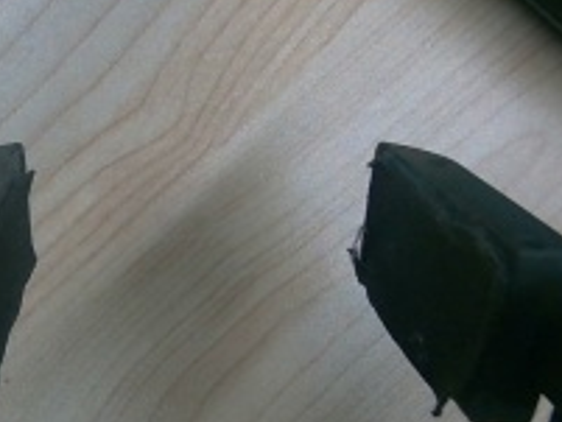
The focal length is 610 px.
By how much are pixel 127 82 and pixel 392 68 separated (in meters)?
0.060

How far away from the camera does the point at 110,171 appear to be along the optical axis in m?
0.132

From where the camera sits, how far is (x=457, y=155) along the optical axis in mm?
146

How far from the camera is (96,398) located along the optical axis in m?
0.132

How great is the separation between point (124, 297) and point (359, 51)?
0.250 ft

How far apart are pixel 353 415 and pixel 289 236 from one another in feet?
0.142

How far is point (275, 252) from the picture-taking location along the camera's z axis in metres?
0.139

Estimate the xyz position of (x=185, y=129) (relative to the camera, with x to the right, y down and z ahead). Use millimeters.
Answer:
(-21, -18, 135)

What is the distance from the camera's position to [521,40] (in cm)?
14.9

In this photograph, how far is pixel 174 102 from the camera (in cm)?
13.4

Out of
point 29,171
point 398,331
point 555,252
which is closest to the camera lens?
point 555,252

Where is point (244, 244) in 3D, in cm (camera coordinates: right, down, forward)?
(-0.9, 0.8, 13.8)

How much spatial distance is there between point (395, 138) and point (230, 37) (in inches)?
1.70

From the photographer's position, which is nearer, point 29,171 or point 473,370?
point 473,370

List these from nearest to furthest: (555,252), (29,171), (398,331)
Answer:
1. (555,252)
2. (398,331)
3. (29,171)

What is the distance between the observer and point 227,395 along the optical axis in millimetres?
138

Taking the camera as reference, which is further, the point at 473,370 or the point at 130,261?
the point at 130,261

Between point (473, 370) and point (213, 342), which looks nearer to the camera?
point (473, 370)

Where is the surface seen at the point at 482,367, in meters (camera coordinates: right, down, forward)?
(0.025, 0.020, 0.084)

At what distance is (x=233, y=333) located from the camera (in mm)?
138

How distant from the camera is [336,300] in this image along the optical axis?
0.142 meters

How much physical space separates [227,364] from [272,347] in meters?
0.011

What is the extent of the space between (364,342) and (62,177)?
7.8 cm
